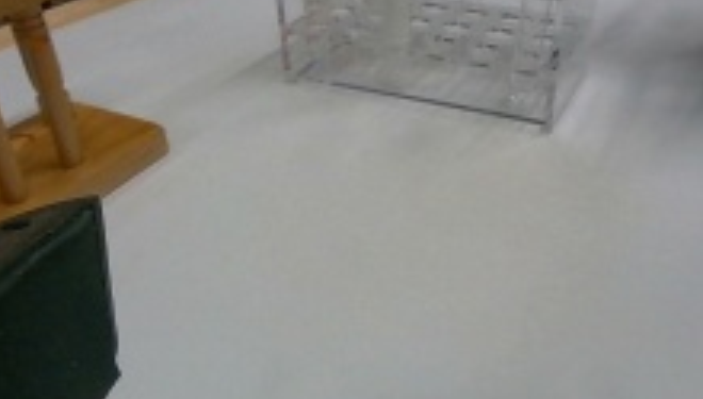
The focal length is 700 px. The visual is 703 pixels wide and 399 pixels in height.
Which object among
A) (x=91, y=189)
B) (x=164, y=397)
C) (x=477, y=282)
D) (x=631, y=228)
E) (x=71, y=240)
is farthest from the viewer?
(x=91, y=189)

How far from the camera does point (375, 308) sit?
0.243 m

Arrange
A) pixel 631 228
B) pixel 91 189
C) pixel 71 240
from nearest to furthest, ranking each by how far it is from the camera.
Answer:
1. pixel 71 240
2. pixel 631 228
3. pixel 91 189

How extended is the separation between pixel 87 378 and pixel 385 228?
0.202 meters

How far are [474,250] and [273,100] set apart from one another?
165mm

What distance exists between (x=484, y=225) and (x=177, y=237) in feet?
0.406

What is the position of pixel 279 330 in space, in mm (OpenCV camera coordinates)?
(-24, 44, 237)

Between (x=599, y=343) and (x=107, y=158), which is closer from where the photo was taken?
(x=599, y=343)

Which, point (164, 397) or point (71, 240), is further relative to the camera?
point (164, 397)

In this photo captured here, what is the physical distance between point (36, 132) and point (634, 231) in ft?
0.882

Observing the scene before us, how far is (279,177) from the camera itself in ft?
1.043

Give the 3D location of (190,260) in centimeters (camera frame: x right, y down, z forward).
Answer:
(-6.2, 2.3, 27.1)

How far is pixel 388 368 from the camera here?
22.0 cm

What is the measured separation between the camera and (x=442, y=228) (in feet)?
0.916

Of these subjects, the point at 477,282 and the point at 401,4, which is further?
the point at 401,4

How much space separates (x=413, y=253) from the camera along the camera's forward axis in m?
0.266

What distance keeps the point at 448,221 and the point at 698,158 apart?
12.6cm

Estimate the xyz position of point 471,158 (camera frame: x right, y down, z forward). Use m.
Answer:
(0.056, -0.019, 0.321)

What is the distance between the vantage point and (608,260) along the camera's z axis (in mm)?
256

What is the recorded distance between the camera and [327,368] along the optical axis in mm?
222

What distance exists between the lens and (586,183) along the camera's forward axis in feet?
0.981

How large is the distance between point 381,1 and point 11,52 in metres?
0.259

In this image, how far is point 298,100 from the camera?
1.250 feet
